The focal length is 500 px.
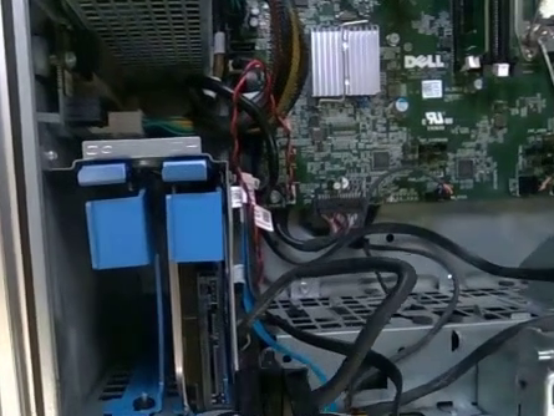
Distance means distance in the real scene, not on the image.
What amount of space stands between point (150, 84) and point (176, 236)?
154 millimetres

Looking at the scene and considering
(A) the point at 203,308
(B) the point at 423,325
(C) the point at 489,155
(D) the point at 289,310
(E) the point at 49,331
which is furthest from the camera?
(C) the point at 489,155

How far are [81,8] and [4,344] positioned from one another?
0.817ft

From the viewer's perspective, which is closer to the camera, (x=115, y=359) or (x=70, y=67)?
(x=70, y=67)

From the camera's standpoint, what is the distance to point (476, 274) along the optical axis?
0.35 metres

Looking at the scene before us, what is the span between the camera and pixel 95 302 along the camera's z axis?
0.24 m

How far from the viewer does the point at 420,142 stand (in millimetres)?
341

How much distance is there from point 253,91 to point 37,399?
193 mm

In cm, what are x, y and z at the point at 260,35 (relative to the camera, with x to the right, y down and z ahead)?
(-1.1, -11.0, 32.2)

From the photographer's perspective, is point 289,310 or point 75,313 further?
point 289,310

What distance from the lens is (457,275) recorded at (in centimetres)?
35.0

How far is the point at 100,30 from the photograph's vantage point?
209 millimetres

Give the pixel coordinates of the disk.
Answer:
[203,323]

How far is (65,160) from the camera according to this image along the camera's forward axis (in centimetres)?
18.9

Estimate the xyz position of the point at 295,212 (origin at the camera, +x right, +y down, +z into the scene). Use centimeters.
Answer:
(1.2, 0.3, 33.4)

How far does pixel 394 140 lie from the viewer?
13.32 inches

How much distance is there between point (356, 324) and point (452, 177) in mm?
136

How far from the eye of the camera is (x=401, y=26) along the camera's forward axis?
0.34 metres
